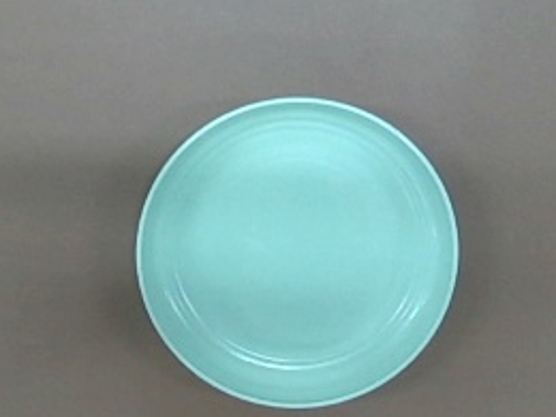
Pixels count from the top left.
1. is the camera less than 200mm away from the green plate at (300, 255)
No
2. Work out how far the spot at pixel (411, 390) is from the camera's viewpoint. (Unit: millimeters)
560
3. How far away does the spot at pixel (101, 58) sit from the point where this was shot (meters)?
0.507
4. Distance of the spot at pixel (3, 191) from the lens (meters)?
0.523
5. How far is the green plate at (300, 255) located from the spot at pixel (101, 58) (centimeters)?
17.6
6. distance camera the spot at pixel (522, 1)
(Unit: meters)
0.508
